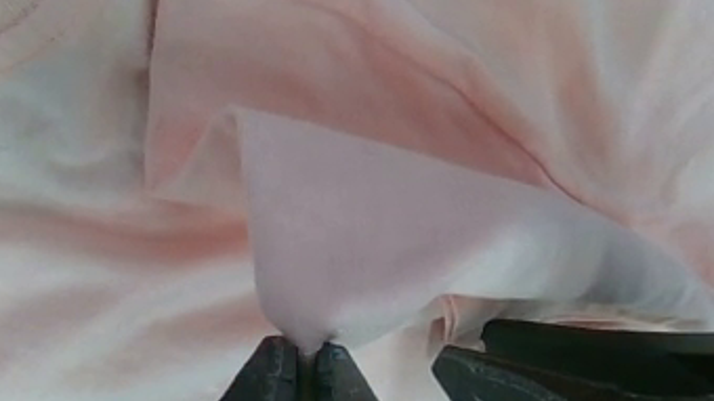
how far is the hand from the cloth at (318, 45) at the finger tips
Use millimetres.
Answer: about 92 millimetres
